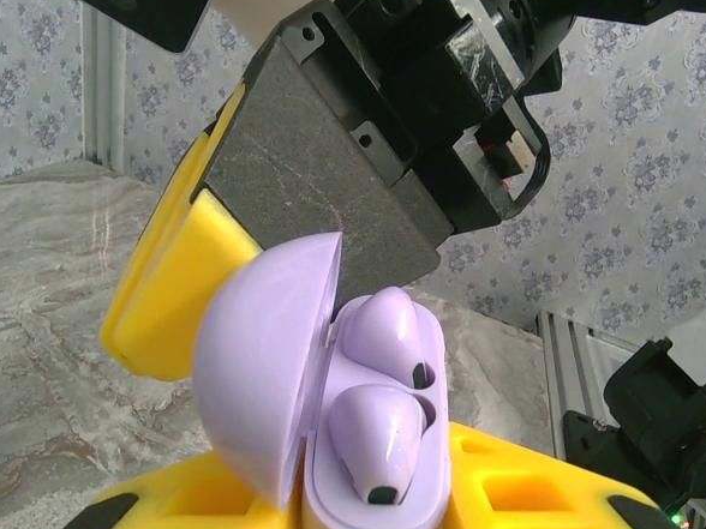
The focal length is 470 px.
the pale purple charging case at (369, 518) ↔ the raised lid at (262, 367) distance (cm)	2.3
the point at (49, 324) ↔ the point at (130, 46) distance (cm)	47.8
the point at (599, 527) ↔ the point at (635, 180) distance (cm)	62.7
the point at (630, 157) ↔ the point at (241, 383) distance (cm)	63.5
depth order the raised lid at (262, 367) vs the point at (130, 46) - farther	point at (130, 46)
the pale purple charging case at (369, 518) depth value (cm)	5.7
